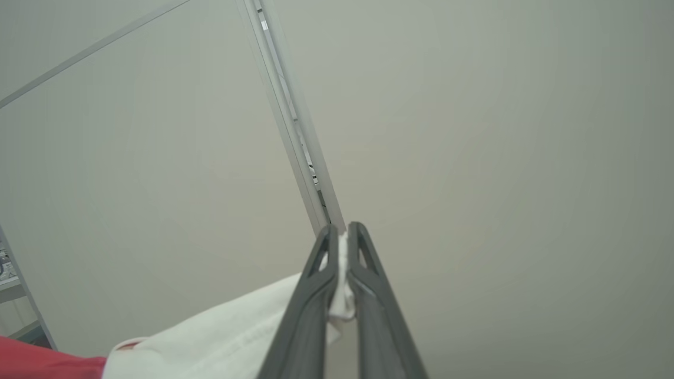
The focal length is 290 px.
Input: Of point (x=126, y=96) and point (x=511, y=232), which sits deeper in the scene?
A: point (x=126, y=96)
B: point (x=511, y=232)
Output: A
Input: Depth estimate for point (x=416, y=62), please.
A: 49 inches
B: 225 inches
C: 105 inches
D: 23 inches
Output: D
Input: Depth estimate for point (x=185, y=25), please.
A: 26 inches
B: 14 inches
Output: A
